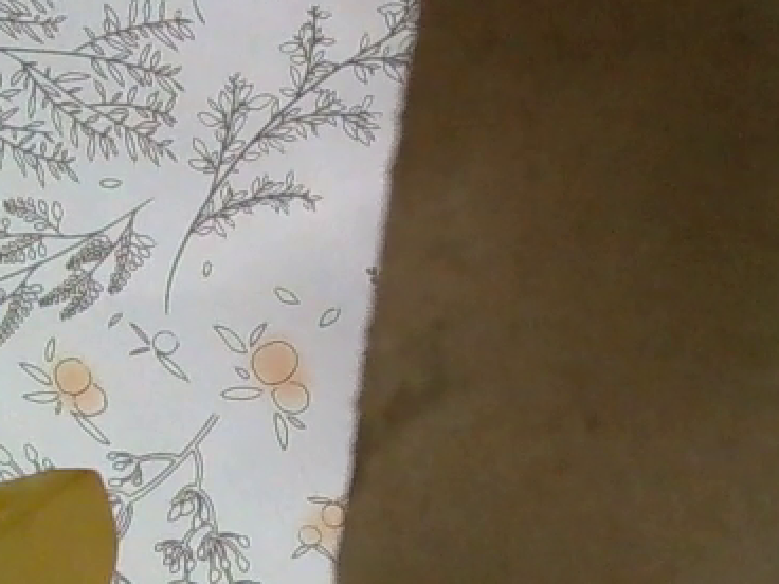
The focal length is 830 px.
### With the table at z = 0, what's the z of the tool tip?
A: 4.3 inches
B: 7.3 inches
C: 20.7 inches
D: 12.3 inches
A

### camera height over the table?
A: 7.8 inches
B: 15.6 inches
A

